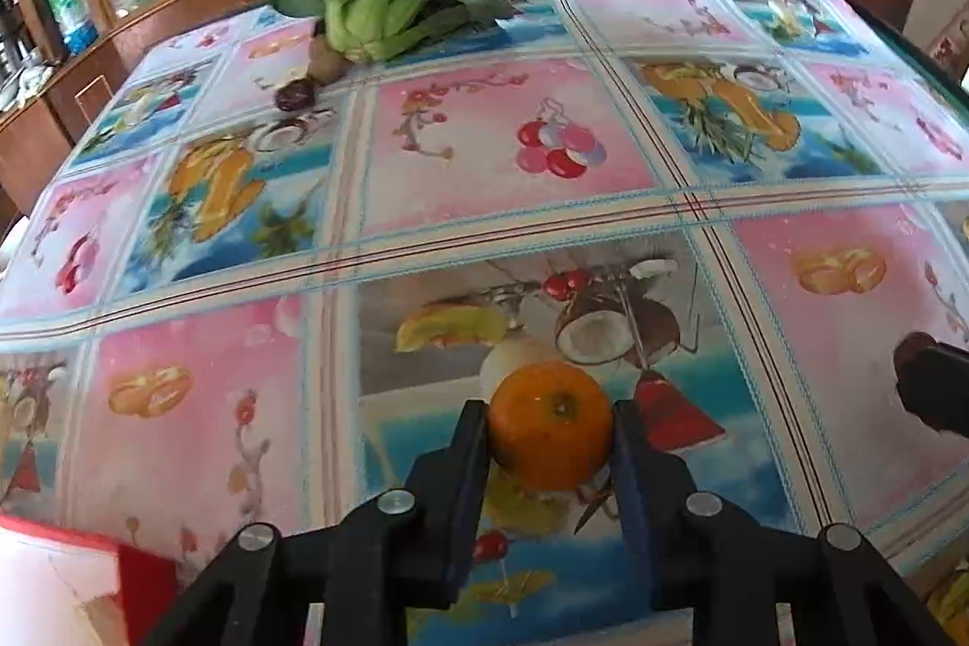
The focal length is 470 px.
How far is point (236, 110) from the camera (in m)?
0.24
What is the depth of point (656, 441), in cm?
12.8
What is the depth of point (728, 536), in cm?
6.6
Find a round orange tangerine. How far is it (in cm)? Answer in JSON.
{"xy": [551, 434], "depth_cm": 10.6}
